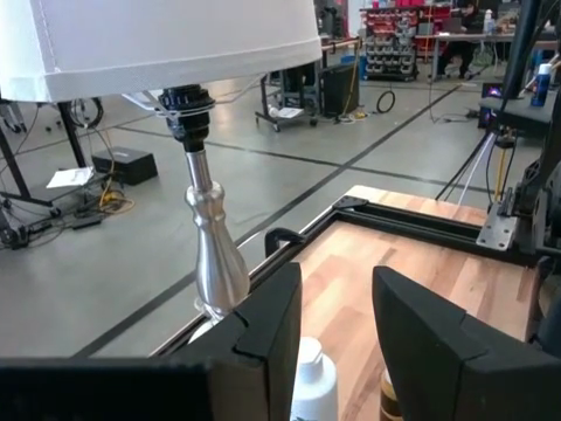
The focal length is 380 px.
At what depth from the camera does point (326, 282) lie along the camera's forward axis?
623 millimetres

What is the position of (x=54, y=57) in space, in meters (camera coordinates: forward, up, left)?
(0.216, 0.084, 0.125)

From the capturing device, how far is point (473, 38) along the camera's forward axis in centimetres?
526.1

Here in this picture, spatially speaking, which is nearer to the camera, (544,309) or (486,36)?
(544,309)

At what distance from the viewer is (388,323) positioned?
89mm

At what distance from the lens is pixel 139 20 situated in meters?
0.217

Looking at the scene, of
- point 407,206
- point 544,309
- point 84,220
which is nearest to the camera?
point 544,309

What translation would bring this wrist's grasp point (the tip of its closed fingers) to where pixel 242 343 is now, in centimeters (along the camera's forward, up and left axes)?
(-4.6, -0.2, 2.3)

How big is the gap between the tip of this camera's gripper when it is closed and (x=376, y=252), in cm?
60.4

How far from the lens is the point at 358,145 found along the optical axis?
144.78 inches

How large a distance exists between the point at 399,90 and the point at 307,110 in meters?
1.709

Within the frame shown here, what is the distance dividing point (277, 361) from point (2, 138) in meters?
3.368

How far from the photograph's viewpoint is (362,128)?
4152mm

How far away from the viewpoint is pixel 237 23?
236 mm

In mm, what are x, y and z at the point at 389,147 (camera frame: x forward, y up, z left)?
(3532, 590, -1036)

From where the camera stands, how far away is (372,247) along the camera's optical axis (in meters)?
0.701

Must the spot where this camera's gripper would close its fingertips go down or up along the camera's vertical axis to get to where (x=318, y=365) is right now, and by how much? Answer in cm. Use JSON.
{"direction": "down", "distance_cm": 10.2}

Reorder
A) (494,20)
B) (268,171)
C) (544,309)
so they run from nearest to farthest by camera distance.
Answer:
(544,309)
(268,171)
(494,20)

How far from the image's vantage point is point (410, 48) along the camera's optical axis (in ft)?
17.969

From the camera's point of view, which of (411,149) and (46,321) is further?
(411,149)

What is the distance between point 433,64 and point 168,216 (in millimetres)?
4752

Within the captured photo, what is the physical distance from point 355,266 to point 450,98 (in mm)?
5047

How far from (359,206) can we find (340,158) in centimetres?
266.3

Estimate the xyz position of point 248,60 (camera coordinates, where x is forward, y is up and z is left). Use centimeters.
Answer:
(24.2, 9.5, 2.0)

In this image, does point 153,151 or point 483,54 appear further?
point 483,54

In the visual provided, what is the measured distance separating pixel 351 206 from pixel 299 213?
1779mm

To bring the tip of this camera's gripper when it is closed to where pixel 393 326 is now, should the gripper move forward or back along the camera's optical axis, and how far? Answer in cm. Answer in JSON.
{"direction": "back", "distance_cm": 2.2}
